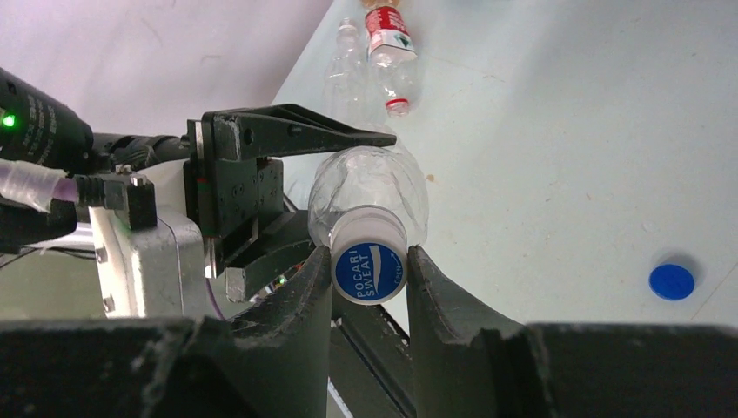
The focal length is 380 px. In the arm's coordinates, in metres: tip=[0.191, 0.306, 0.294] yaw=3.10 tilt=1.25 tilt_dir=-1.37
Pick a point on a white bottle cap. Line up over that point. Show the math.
White bottle cap: pixel (367, 235)
Spot straight below the gripper: (543, 293)
Offset right in the image ~ 0.013 m (measured in the arm's xy plane; from this camera angle, the point appears left of the landing spot)
Offset up in the image ~ 0.003 m
Image right, in the arm's axes = (cos(yaw), sin(yaw)) = (cos(3.10), sin(3.10)) = (-0.999, 0.042)
Image up, in the arm's axes = (-sin(yaw), cos(yaw)) = (-0.042, -0.999)
Move = offset right * image right + offset up * image up = 0.013 * (-0.999, 0.042) + 0.003 * (-0.042, -0.999) = (-0.013, -0.002) m
Target = tip + move = (0.191, 0.306) + (-0.013, -0.002) = (0.178, 0.304) m
Distance to move = sqrt((-0.013)**2 + (-0.002)**2) = 0.013 m
Already lined up (within 0.02 m)? 0.013 < 0.02, so yes
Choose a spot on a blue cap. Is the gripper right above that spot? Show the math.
Blue cap: pixel (672, 279)
Spot straight below the gripper: (543, 293)
Offset right in the image ~ 0.105 m
Offset up in the image ~ 0.006 m
Image right, in the arm's axes = (cos(yaw), sin(yaw)) = (cos(3.10), sin(3.10)) = (-0.999, 0.042)
Image up, in the arm's axes = (-sin(yaw), cos(yaw)) = (-0.042, -0.999)
Move = offset right * image right + offset up * image up = 0.105 * (-0.999, 0.042) + 0.006 * (-0.042, -0.999) = (-0.105, -0.002) m
Target = tip + move = (0.191, 0.306) + (-0.105, -0.002) = (0.086, 0.304) m
Distance to move = sqrt((-0.105)**2 + (-0.002)**2) = 0.105 m
Lined up (within 0.02 m)? 0.105 >= 0.02, so no
